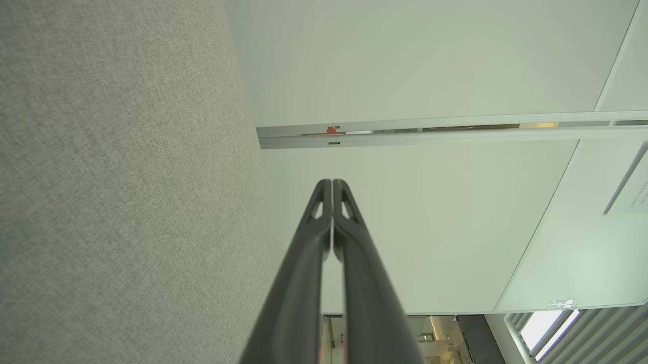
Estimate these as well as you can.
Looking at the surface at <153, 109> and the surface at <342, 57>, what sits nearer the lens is the surface at <153, 109>.
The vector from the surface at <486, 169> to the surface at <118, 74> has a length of ninety-one centimetres.
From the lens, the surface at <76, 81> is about thirteen centimetres away.
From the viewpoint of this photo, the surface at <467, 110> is sixty-nine centimetres away.
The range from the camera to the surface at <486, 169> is seventy-eight centimetres.
